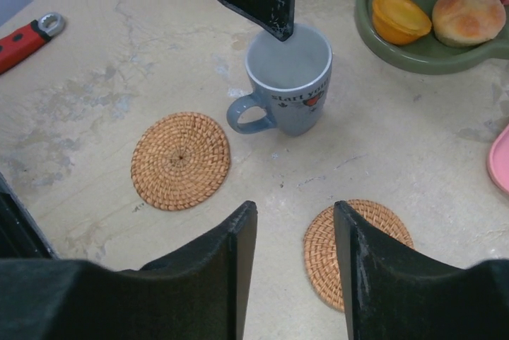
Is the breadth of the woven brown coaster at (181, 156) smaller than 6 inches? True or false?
True.

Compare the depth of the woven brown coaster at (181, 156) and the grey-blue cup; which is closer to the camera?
grey-blue cup

